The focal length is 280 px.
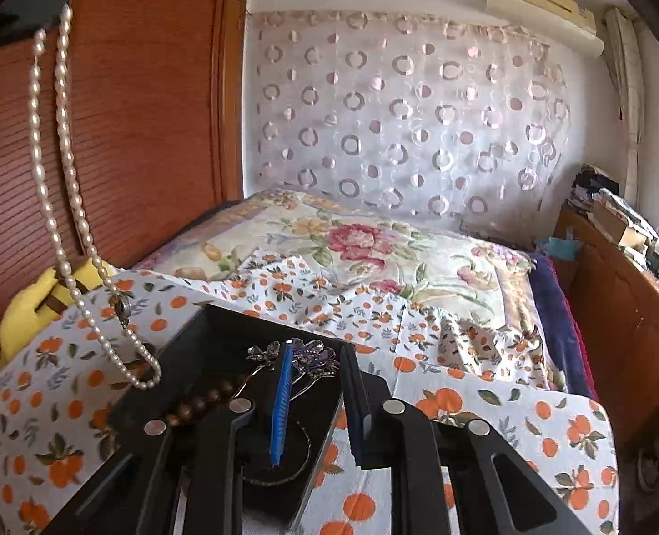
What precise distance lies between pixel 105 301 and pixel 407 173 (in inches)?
73.72

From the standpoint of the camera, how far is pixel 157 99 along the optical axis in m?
0.726

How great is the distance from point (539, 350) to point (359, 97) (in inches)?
69.73

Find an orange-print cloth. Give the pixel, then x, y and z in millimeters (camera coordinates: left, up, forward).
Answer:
[478, 409], at (-132, -121, 196)

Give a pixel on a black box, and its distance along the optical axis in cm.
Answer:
(226, 340), 21.3 cm

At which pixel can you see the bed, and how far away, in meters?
(362, 249), 1.004 meters

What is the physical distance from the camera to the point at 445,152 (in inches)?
64.86

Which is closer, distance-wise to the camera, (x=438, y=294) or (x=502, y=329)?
(x=502, y=329)

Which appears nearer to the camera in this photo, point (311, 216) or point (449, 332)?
point (449, 332)

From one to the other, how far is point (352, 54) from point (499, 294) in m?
1.724

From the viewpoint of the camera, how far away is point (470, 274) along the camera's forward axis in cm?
91.1

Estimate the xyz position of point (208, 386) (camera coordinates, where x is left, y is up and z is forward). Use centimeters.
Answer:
(9.7, -9.5, 19.5)

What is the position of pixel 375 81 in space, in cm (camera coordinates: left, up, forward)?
(-31.8, 124.6, 155.4)

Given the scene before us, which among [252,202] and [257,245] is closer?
[257,245]

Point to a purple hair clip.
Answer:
(309,355)

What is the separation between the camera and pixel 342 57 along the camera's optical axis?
5.009 feet

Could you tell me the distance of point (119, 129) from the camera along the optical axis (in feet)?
2.055

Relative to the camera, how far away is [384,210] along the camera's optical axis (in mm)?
1993

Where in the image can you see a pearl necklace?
(77, 202)

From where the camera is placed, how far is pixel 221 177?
1.226 metres

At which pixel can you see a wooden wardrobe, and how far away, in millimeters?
(136, 136), 704 millimeters

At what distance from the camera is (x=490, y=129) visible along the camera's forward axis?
56.93 inches

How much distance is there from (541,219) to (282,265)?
184.1 centimetres
